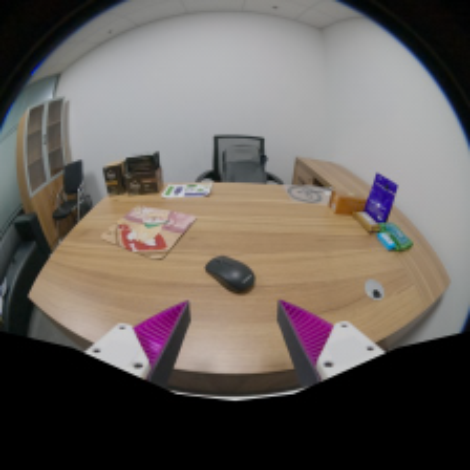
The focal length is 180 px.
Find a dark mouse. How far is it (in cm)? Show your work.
Location: (236, 275)
Edges: (222, 285), (239, 260)
Size in the image = √((239 - 222)² + (285 - 260)²) = 30 px
True size ≈ 5.9 cm
Depth = focal length · true size / size in the image = 180 · 5.9 / 30 = 35.4 cm
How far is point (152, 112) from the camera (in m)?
1.451
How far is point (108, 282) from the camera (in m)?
0.329
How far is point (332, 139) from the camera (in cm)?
154.5
